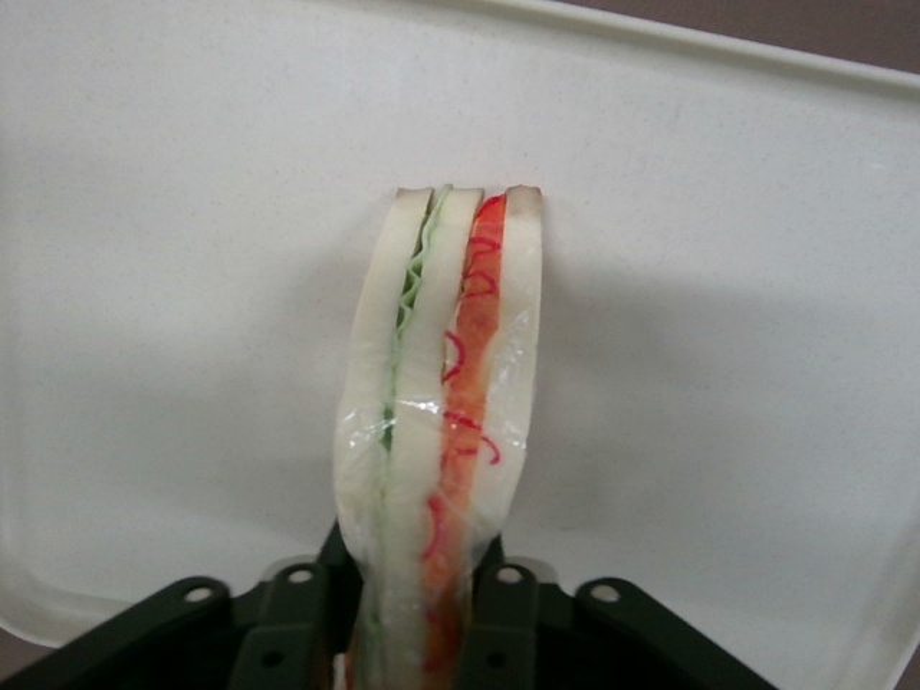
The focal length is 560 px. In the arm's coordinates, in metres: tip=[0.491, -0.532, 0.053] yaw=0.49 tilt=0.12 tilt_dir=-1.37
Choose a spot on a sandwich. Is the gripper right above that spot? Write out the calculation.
Sandwich: at (439, 416)
Spot straight below the gripper: (422, 531)
Gap right in the picture ≈ 0.008 m
Gap up in the picture ≈ 0.048 m
Picture right, in the arm's axes = (cos(yaw), sin(yaw)) = (cos(0.49), sin(0.49)) = (0.882, 0.471)
Picture up, in the arm's axes = (-sin(yaw), cos(yaw)) = (-0.471, 0.882)
Move = gap right × picture right + gap up × picture up = 0.008 × (0.882, 0.471) + 0.048 × (-0.471, 0.882) = (-0.016, 0.046) m
New position = tip + move = (0.491, -0.532) + (-0.016, 0.046) = (0.475, -0.486) m
Length of the move = √((-0.016)² + 0.046²) = 0.049 m
Lined up (within 0.02 m)? 0.049 ≥ 0.02, so no
